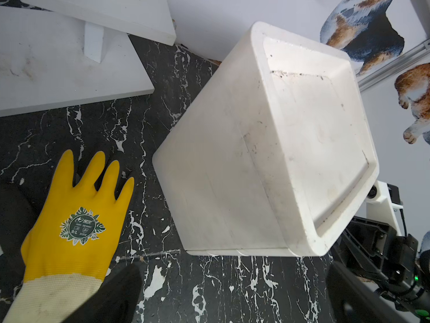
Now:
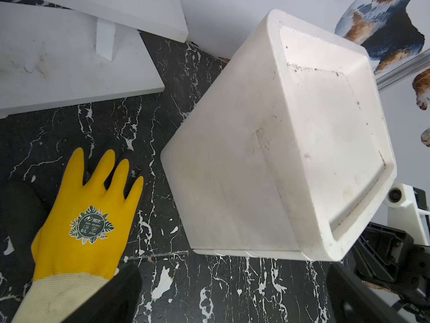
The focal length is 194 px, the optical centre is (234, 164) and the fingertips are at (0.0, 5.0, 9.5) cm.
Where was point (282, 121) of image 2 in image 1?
[267, 126]
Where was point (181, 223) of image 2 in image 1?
[173, 223]
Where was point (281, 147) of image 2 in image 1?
[266, 148]
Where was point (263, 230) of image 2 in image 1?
[253, 230]
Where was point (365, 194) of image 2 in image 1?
[348, 192]
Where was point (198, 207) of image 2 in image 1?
[188, 205]
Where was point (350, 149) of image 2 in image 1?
[333, 147]
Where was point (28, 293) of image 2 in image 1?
[18, 295]
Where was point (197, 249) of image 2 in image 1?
[190, 250]
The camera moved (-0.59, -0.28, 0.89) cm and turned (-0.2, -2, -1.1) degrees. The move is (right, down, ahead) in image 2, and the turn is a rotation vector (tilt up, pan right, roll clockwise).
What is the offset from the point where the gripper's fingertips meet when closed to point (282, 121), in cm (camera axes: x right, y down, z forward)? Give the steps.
Same point in image 1: (267, 126)
Lens distortion: small
With the camera's turn undone = (267, 126) rotated by (0.2, 2, 1.1) degrees = (275, 126)
Disparity in x = 275 - 282 = -7 px, too small to triangulate
Depth by eye ≈ 14.5 cm
Right of the camera ≈ 3.5 cm
Down from the camera ≈ -3.0 cm
From the fingertips = (right, down, depth) - fingertips = (3.5, -3.0, 14.5) - (0.0, 5.0, 9.5) = (3.5, -8.0, 5.0) cm
Between the fingers? no
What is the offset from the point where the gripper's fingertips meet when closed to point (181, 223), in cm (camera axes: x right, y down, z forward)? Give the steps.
Same point in image 1: (173, 223)
Lens distortion: small
With the camera's turn undone = (173, 223) rotated by (0.2, 2, 1.1) degrees = (179, 221)
Disparity in x = 179 - 181 = -2 px, too small to triangulate
Depth by eye ≈ 33.4 cm
Right of the camera ≈ -9.2 cm
Down from the camera ≈ 9.6 cm
From the fingertips = (right, down, depth) - fingertips = (-9.2, 9.6, 33.4) - (0.0, 5.0, 9.5) = (-9.2, 4.6, 23.9) cm
Between the fingers? no
